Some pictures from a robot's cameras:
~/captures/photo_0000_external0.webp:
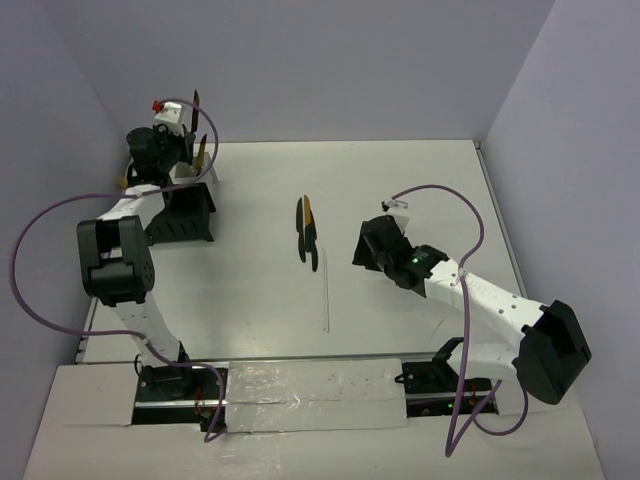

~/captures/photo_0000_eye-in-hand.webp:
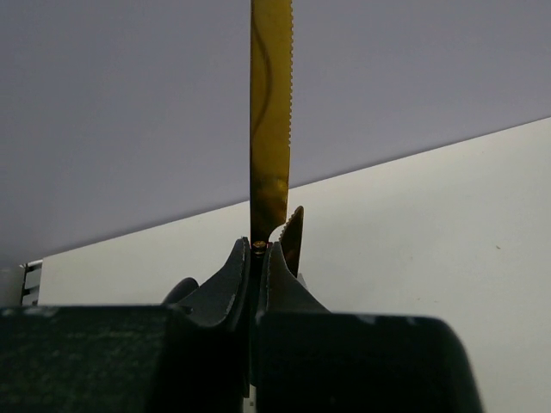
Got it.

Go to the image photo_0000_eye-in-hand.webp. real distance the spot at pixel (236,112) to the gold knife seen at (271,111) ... 0.209 m.
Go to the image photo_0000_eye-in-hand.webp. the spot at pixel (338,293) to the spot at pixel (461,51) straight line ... 0.265 m.
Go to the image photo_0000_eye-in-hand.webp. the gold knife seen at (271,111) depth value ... 0.111 m.
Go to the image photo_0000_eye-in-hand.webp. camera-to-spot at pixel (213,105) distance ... 0.296 m.
